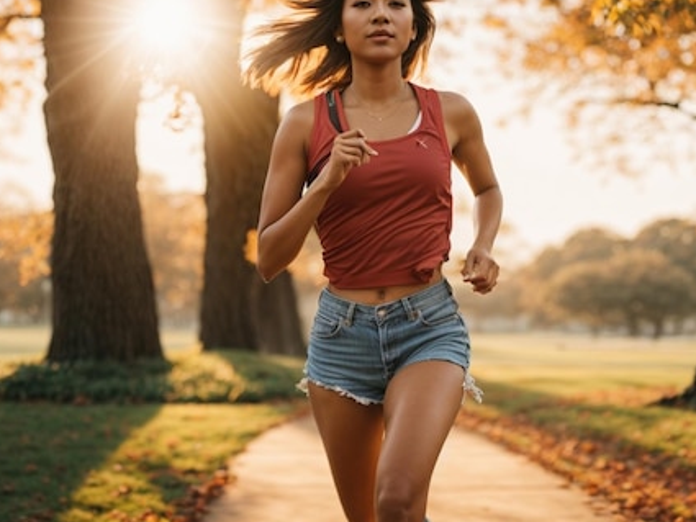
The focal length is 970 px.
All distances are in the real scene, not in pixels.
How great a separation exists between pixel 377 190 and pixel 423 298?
42 centimetres

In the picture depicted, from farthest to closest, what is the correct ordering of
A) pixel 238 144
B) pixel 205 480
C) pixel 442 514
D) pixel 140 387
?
pixel 238 144 > pixel 140 387 > pixel 205 480 > pixel 442 514

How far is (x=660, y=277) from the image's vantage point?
7242 centimetres

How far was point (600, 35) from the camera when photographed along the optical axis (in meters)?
12.5

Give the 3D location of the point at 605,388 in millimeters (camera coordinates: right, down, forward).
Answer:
(4564, 2267, 17249)

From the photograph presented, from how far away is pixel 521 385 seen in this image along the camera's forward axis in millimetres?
19453

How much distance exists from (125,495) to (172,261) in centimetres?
6287

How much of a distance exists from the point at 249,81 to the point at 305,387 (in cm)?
137

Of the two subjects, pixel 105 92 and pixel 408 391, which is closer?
pixel 408 391

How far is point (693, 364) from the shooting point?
1137 inches

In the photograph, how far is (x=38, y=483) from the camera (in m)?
7.02

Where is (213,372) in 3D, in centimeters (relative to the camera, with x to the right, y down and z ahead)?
(-190, 158, 1389)

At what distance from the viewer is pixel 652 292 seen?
72.0m

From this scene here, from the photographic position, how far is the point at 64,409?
422 inches

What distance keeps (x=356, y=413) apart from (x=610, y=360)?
30949mm

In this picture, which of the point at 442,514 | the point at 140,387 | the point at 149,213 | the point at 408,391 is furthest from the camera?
the point at 149,213

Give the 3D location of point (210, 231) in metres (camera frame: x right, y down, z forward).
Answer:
(-2.58, -0.56, 18.35)

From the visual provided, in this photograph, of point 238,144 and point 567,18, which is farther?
point 238,144

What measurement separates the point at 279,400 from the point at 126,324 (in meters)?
2.35

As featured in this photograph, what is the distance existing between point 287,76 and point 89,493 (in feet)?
12.7

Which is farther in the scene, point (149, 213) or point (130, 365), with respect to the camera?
point (149, 213)

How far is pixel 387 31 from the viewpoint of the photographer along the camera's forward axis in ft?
11.9

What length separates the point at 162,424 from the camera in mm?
10260
